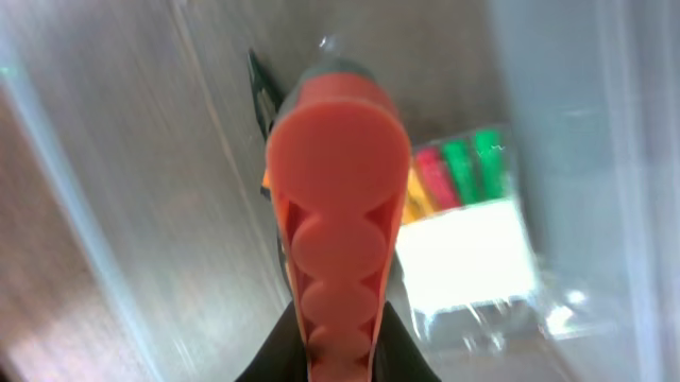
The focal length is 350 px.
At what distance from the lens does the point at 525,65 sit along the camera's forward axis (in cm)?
17.8

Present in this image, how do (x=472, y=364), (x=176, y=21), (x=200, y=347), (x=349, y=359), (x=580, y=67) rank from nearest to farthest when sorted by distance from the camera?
(x=349, y=359), (x=580, y=67), (x=176, y=21), (x=472, y=364), (x=200, y=347)

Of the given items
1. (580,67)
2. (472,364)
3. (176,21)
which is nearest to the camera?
(580,67)

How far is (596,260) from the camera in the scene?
0.198m

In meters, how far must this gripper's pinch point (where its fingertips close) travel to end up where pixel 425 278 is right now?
0.102

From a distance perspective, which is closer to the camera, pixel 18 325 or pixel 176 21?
pixel 176 21

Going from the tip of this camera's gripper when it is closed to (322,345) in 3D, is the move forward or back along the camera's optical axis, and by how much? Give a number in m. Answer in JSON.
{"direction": "back", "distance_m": 0.025}

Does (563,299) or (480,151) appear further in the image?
(563,299)

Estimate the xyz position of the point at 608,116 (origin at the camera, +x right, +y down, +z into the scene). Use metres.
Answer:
(0.142, -0.039, 0.179)

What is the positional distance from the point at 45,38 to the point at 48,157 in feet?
0.251

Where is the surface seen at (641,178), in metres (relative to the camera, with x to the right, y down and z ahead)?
(0.164, -0.006, 0.184)

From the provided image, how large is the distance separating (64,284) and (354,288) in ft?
0.965

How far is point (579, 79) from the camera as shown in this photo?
0.176 metres

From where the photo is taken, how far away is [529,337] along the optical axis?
0.708 feet

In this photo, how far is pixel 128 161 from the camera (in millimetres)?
225

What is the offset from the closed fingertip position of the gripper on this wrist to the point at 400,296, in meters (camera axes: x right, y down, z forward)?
(0.041, 0.034, 0.125)

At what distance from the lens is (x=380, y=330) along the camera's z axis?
0.071 metres

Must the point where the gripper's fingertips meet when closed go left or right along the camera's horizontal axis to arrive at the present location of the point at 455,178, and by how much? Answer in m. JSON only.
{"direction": "right", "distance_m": 0.061}

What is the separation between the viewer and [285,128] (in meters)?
0.046

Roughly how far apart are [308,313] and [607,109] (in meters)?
0.196

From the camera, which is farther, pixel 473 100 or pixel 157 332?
pixel 157 332

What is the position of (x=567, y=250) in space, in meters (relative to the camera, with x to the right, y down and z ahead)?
(0.134, 0.036, 0.199)

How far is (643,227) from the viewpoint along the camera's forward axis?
19.0cm

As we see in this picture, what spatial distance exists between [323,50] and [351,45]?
0.016 metres

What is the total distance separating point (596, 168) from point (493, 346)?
12.5 cm

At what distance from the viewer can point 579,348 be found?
0.699 ft

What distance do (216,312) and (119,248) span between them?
82mm
